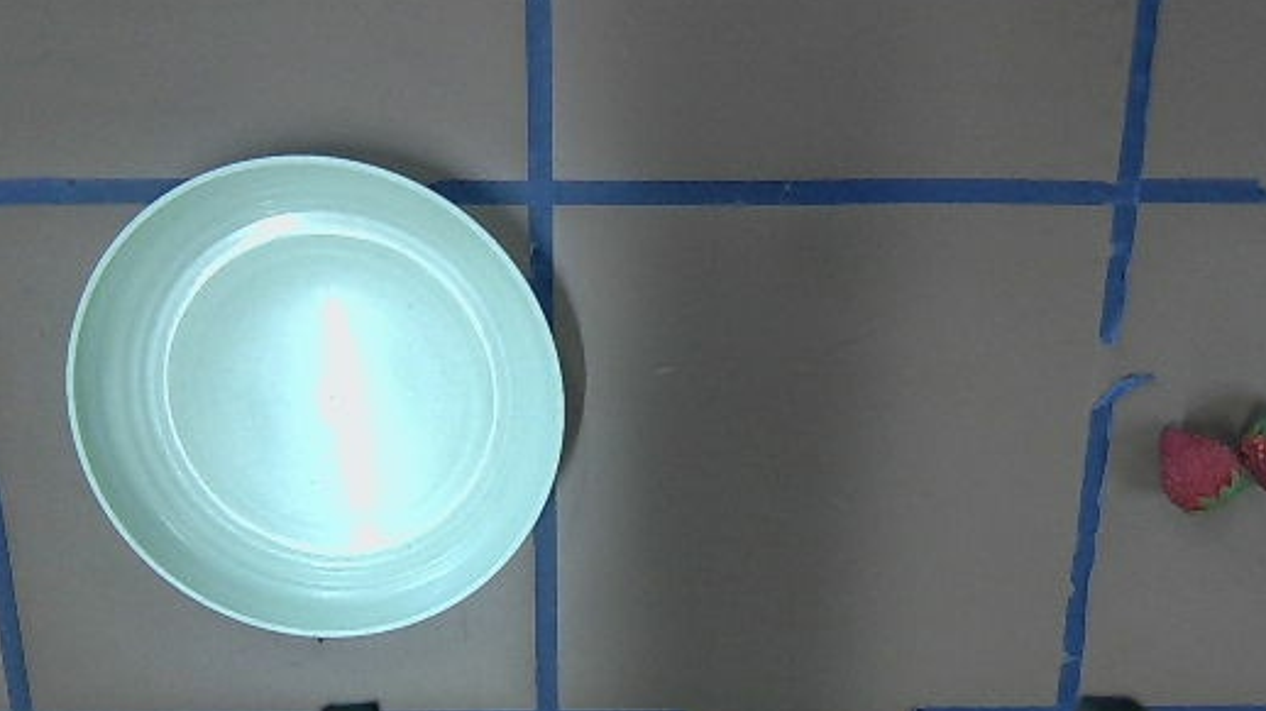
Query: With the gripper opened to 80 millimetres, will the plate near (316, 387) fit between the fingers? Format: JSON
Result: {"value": false}
